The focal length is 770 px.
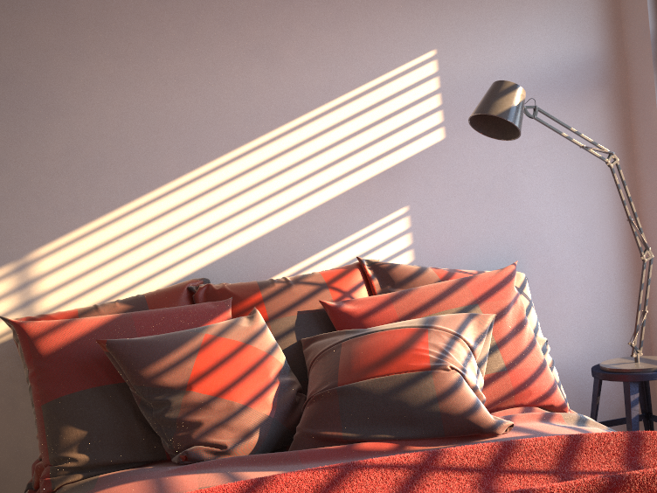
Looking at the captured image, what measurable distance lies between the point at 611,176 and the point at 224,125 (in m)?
1.72

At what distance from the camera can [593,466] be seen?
1571 millimetres

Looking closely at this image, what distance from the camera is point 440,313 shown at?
266cm

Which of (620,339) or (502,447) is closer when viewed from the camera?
(502,447)

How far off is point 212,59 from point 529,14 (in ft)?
4.54

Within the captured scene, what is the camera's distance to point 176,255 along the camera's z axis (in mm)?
3101

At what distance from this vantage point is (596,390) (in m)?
3.12

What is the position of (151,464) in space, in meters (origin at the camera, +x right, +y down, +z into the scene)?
(-0.54, 0.66, 2.30)

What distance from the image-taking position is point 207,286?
9.55ft

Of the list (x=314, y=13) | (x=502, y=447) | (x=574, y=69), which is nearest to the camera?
(x=502, y=447)

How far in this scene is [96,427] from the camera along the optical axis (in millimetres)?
2286

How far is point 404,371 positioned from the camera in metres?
2.20

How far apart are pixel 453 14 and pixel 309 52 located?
652 millimetres

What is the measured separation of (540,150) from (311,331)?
4.58 feet

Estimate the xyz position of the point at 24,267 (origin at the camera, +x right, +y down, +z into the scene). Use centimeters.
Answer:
(-118, 8, 298)

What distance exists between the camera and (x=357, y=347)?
2369 millimetres

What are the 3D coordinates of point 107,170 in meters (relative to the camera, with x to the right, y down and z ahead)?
(-0.87, -0.30, 3.06)

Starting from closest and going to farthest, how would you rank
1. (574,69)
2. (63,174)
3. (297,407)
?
(297,407) → (63,174) → (574,69)

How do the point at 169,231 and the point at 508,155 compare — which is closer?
the point at 169,231

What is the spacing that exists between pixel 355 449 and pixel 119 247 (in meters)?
1.43

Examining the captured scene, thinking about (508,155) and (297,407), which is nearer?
(297,407)

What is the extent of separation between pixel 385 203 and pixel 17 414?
1708 mm

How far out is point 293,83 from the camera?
3.22m
